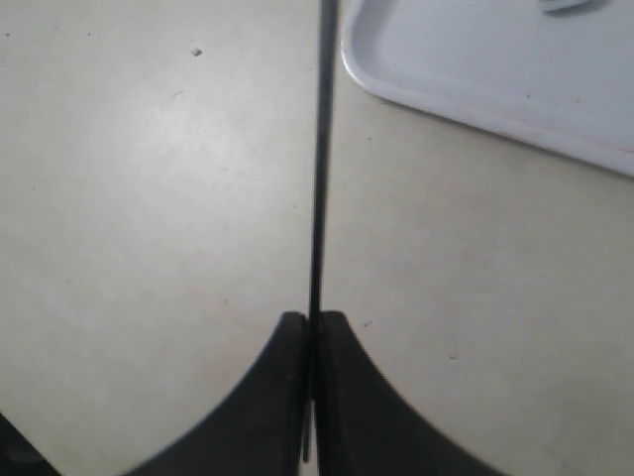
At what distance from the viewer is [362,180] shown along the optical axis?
234 millimetres

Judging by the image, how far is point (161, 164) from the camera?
0.29 meters

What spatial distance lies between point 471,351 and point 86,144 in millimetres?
261

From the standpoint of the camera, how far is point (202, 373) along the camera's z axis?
0.25 m

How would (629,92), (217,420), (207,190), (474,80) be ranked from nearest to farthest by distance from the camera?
(217,420) < (629,92) < (474,80) < (207,190)

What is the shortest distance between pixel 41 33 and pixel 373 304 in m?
0.31

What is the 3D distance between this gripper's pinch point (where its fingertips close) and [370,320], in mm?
105

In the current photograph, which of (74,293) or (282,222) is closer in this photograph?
(282,222)

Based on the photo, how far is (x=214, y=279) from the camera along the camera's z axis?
259 mm

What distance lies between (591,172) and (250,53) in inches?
7.14

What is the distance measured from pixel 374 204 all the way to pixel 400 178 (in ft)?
0.06

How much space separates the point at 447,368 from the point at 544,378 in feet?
0.12

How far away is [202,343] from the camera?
25.6cm

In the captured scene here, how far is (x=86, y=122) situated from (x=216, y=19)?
110mm

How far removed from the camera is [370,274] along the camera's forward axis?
0.737 feet

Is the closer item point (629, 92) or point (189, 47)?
point (629, 92)

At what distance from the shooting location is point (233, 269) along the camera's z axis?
0.839 feet

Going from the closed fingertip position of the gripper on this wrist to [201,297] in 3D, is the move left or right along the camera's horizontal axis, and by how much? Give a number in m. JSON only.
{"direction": "left", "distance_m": 0.060}

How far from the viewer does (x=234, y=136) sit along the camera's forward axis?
0.884 ft

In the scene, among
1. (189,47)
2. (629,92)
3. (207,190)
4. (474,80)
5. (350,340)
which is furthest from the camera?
(189,47)

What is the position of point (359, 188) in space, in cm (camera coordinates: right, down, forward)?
(2.1, -1.4, 23.4)

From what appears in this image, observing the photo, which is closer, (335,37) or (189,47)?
(335,37)

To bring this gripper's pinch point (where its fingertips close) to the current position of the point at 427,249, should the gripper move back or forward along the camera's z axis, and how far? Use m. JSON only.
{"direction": "forward", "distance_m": 0.096}

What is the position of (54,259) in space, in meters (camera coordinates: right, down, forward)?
(-0.165, 0.026, 0.311)

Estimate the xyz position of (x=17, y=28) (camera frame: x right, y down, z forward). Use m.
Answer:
(-0.222, -0.141, 0.367)

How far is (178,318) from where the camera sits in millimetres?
265

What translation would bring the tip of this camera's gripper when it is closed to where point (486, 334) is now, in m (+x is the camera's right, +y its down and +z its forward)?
(0.071, 0.016, 0.081)
